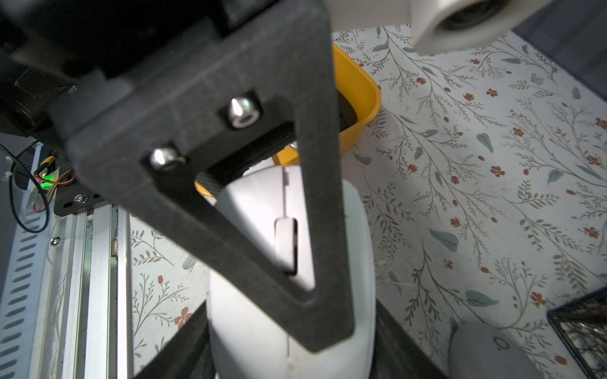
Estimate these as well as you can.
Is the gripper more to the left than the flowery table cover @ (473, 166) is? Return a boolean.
True
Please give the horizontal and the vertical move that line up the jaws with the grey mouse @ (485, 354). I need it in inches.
Approximately 6.4 inches right and 4.4 inches down.
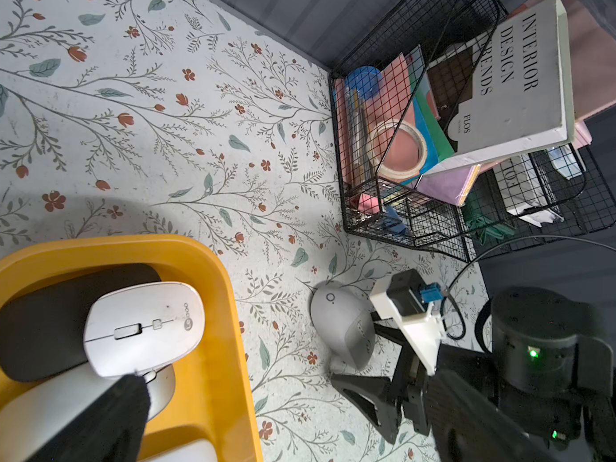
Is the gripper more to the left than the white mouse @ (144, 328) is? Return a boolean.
False
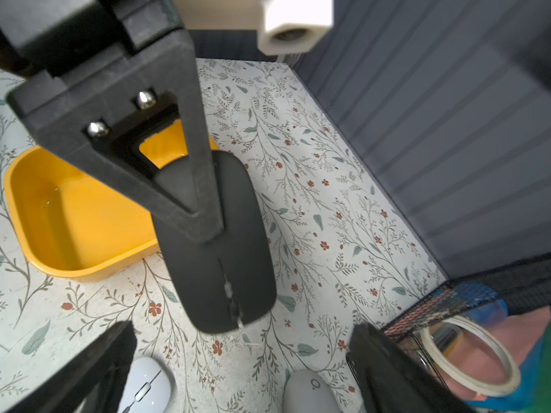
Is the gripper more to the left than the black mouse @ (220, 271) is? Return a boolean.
False
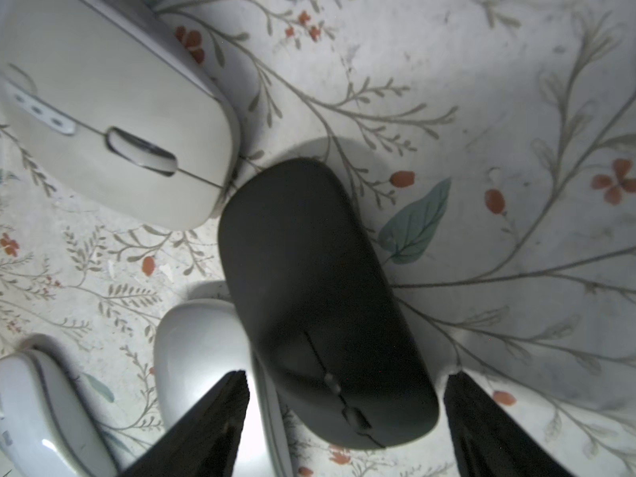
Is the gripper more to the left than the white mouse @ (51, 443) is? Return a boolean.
False
